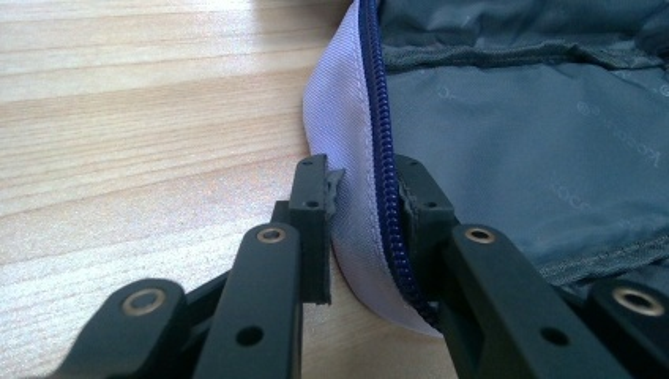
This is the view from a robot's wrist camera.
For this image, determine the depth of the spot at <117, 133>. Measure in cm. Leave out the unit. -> 10.5
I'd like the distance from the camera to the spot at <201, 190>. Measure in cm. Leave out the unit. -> 10.5
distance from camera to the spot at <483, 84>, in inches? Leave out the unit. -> 5.3
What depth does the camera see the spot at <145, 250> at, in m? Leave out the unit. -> 0.095
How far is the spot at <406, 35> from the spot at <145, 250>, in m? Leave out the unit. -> 0.112
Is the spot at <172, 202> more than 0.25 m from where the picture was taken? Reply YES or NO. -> NO.
